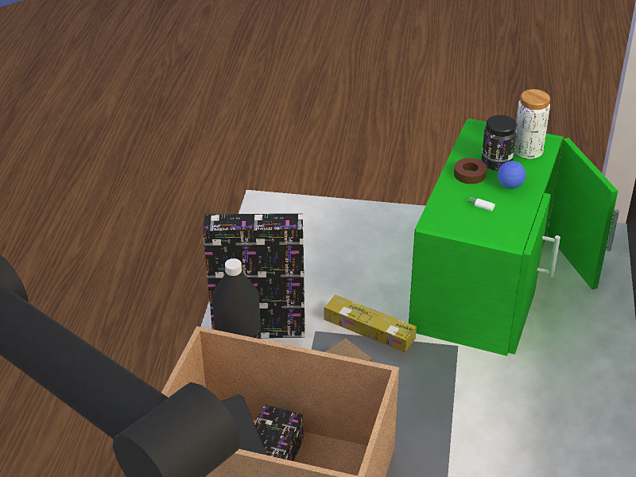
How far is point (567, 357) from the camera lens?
2277 mm

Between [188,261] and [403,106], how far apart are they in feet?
3.854

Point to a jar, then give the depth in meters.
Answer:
(532,123), 2.281 meters

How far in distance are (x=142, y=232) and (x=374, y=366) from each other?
6.230 feet

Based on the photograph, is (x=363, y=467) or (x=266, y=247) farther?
(x=266, y=247)

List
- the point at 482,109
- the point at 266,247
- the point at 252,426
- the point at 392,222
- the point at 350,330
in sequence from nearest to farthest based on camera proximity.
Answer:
the point at 252,426, the point at 266,247, the point at 350,330, the point at 392,222, the point at 482,109

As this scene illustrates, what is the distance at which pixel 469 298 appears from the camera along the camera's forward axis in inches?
87.40

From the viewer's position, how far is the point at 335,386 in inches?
79.50

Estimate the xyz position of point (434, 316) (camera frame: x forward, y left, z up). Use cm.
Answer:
(228.5, -23.9, -16.1)

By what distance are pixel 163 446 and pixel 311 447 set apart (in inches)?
34.17

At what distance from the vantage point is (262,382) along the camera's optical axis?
207.0cm

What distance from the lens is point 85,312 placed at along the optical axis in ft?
11.216

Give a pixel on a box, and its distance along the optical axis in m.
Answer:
(370, 323), 2.303 m

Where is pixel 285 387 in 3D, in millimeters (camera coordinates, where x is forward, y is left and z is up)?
(2060, 61, -276)

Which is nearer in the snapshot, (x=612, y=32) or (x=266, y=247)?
(x=266, y=247)

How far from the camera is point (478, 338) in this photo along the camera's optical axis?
7.475 ft

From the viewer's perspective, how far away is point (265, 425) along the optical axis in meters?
2.040

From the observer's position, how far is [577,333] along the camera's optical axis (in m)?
2.330

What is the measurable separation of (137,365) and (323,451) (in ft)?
4.189
